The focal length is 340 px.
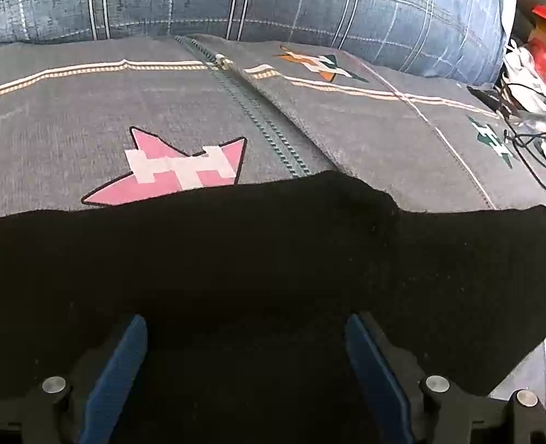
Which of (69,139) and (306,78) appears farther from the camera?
(306,78)

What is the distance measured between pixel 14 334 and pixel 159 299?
59mm

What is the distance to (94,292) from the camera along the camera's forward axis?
0.111 meters

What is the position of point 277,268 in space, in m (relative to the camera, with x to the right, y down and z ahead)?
(0.002, 0.019, 0.140)

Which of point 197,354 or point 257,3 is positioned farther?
point 257,3

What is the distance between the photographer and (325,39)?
404 millimetres

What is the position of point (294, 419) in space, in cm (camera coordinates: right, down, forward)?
(0.9, 7.2, 10.8)

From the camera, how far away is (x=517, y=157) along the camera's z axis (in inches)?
16.07

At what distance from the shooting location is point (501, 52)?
0.572 metres

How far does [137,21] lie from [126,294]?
0.306 meters

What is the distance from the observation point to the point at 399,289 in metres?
0.153

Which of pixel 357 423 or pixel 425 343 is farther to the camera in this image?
pixel 425 343

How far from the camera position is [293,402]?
11.2cm

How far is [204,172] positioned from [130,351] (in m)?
0.115

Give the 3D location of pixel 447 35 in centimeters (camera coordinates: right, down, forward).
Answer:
(31.3, -32.6, 47.4)

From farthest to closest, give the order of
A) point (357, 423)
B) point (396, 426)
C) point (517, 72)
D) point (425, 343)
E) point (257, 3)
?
point (517, 72) → point (257, 3) → point (425, 343) → point (357, 423) → point (396, 426)

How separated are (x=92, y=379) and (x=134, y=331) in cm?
2.9

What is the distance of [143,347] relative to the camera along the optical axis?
0.103 meters

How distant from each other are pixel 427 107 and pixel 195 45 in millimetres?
272

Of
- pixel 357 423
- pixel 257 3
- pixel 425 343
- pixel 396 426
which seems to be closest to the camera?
pixel 396 426

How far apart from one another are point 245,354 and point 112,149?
134 mm

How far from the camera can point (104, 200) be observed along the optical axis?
0.505 feet

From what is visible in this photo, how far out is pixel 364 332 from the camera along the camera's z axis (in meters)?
0.098
